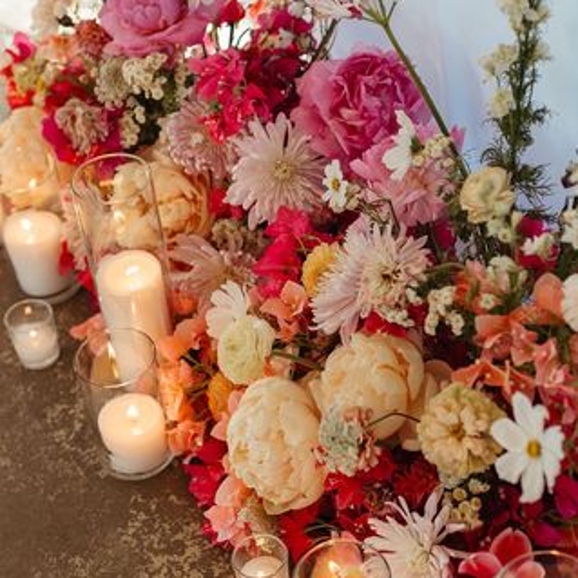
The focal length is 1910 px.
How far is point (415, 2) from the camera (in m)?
2.179
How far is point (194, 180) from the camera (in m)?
2.153
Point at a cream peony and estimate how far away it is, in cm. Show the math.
Pixel: (276, 444)
Edges: (265, 379), (287, 510)
Apparent size = √((287 − 265)² + (510 − 379)²) = 133 px
True size ≈ 12.5 cm
Distance from the camera = focal length × true size / apparent size = 1910 × 12.5 / 133 = 179.5 cm
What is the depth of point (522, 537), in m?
1.695
